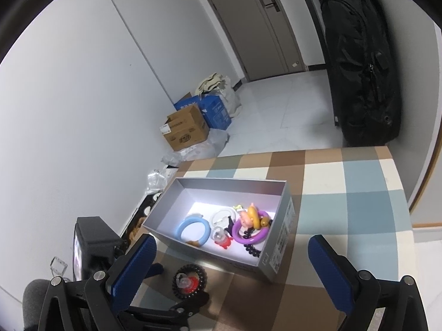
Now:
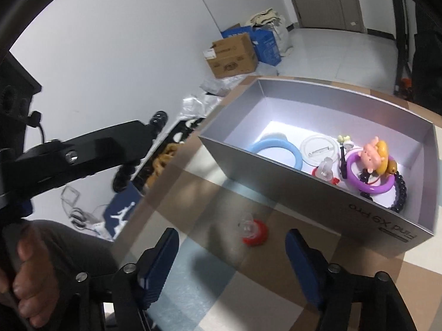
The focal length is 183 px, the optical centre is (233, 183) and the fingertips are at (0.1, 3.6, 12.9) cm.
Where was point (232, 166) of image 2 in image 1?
[167, 242]
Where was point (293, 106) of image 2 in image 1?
[201, 192]
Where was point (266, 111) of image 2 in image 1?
[188, 197]
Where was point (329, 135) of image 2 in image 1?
[230, 206]
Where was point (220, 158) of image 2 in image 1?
[158, 237]
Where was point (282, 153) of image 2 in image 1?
[198, 226]
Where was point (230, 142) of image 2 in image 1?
[161, 229]
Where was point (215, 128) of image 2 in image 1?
[150, 220]
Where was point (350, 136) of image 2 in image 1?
[241, 205]
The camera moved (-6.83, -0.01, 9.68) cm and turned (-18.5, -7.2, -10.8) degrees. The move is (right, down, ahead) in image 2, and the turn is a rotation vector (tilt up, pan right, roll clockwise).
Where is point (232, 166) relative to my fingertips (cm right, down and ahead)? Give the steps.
Match in image 1: (167, 242)
Lens distortion: too large to triangulate
Depth by eye ≈ 15.1 cm
Right of the camera = (x − centre x) × depth / focal length = (232 − 233) × 15.1 / 183 = -0.1 cm
Down from the camera = (y − centre y) × depth / focal length = (166 − 183) × 15.1 / 183 = -1.4 cm
Offset = (right, down, depth) − fingertips = (-0.1, -1.4, 15.1) − (0.1, 3.6, 12.9) = (-0.2, -5.0, 2.2) cm
Between the fingers? no
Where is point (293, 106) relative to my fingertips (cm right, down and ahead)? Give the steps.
Match in image 1: (201, 192)
Lens distortion: too large to triangulate
Depth by eye ≈ 16.9 cm
Right of the camera ≈ 6.2 cm
Down from the camera ≈ -7.9 cm
Offset = (right, down, depth) − fingertips = (6.2, -7.9, 16.9) − (0.1, 3.6, 12.9) = (6.1, -11.5, 4.0) cm
Between the fingers? no
